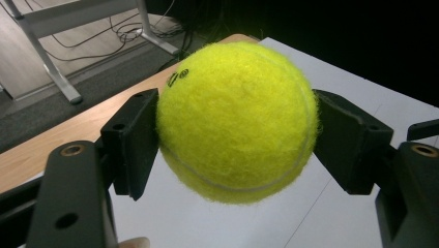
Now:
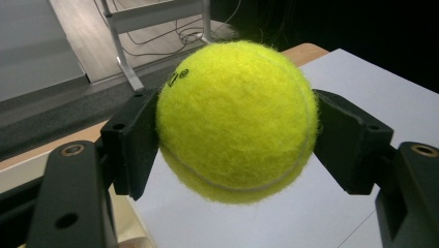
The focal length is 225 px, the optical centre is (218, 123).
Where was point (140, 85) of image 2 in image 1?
[76, 94]
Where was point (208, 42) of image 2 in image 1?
[150, 38]
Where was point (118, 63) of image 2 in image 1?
[46, 72]
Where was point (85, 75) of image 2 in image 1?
[4, 91]
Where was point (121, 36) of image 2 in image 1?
[45, 40]
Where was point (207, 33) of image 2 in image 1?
[147, 28]
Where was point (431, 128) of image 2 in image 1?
hidden
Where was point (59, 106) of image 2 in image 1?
out of view
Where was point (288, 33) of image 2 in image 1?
[228, 22]
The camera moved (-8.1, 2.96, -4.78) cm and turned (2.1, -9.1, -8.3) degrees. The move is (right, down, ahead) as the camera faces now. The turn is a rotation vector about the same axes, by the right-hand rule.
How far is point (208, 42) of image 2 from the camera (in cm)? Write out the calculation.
Match in image 1: (150, 38)
Lens distortion: small
Corrected for the turn = (150, 38) rotated by (-2.1, 9.1, 8.3) degrees = (200, 44)
Parallax in x = 200 - 208 = -8 px, too small to triangulate
Depth: about 204.4 cm
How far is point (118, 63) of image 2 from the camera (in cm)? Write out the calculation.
Match in image 1: (46, 72)
Lens distortion: small
Corrected for the turn = (46, 72) rotated by (-2.1, 9.1, 8.3) degrees = (105, 66)
Parallax in x = 105 - 118 = -13 px
Pixels from centre = 105 - 218 = -113 px
Depth = (focal length * move right - pixels from centre * move ahead) / parallax = (225 * (-8.1) - (-113) * (-4.78)) / (-13) = (-1822.5 - 540.14) / (-13) = -2362.64 / (-13) = 181.7 cm
